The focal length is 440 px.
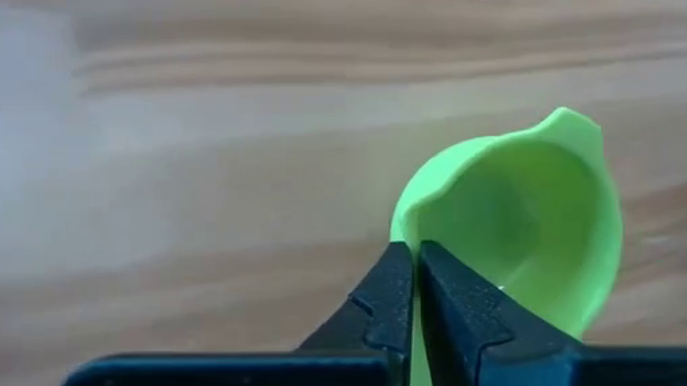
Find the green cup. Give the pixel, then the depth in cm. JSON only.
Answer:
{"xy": [527, 233], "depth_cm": 13.3}

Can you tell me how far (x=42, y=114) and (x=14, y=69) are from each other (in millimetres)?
14

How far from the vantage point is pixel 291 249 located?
0.147 meters

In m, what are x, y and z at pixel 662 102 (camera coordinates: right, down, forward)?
(0.118, -0.033, 0.152)

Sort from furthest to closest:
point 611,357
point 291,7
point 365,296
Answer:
point 291,7, point 365,296, point 611,357

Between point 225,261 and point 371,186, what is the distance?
54mm

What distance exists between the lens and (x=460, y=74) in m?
0.141

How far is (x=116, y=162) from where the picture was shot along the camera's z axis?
0.443 feet

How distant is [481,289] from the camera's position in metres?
0.077

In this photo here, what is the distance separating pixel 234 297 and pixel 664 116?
16.9cm

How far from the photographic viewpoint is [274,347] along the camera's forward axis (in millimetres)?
155

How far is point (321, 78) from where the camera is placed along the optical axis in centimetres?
13.6

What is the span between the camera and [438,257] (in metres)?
0.093

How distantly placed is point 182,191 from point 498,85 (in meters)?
0.108

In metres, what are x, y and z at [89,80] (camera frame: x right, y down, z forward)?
(-0.073, -0.032, 0.129)

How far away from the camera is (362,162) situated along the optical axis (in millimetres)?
144

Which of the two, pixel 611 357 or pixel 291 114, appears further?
pixel 291 114

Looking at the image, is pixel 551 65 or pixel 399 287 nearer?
pixel 399 287
